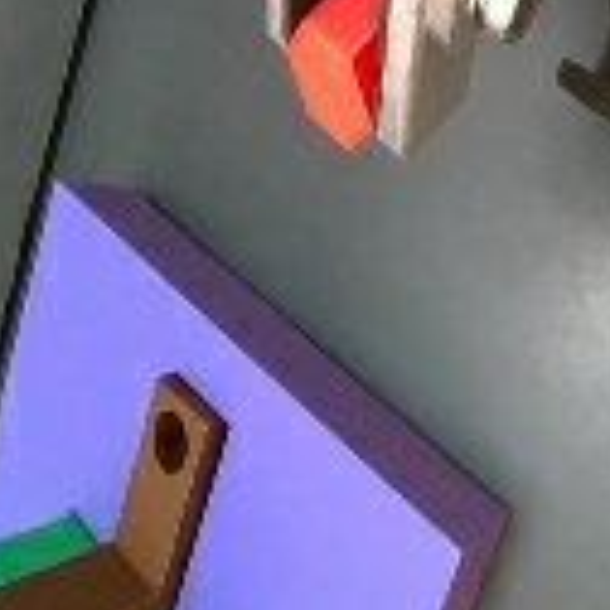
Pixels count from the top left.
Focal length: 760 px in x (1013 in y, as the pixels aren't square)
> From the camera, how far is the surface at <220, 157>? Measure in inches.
About 14.9 in.
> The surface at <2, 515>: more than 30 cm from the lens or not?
Yes.
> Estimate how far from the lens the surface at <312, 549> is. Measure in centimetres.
About 29.2 cm.
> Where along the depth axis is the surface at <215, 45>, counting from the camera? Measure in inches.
About 14.9 in.
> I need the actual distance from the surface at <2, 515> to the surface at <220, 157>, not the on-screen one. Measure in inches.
About 6.9 in.
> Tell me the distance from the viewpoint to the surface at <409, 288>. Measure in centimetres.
About 32.5 cm.
